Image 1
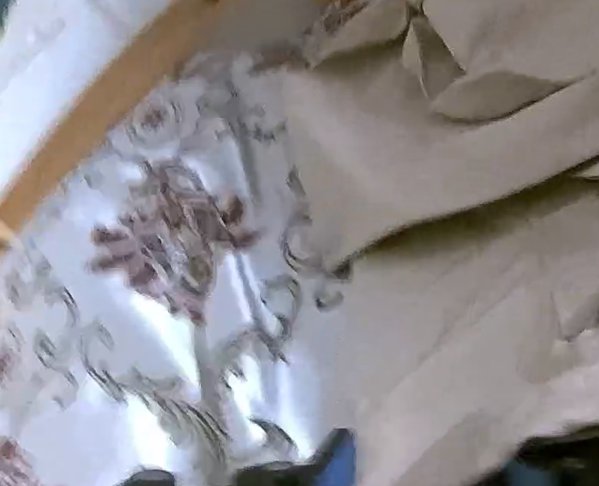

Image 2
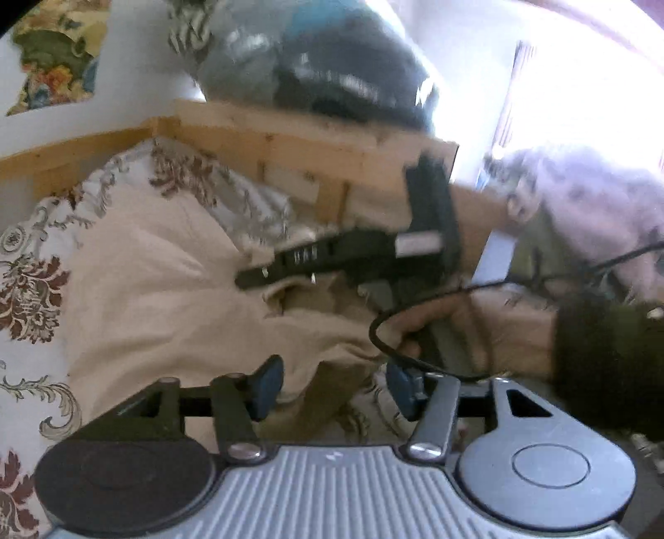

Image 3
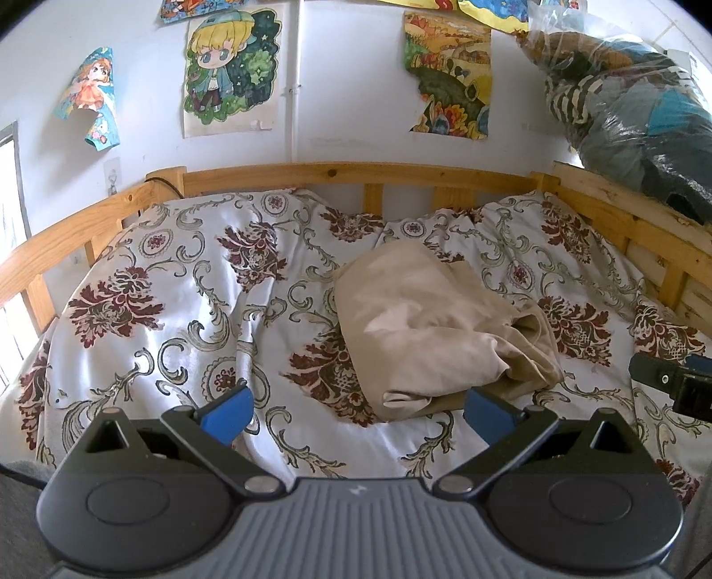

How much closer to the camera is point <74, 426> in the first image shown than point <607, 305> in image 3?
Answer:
15.9 cm
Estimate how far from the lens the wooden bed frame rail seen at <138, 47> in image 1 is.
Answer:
59.8 cm
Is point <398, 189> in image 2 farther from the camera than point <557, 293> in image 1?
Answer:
yep
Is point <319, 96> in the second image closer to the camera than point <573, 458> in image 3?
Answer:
nope
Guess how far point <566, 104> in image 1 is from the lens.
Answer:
26.9 cm
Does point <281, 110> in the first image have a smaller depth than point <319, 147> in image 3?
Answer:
yep
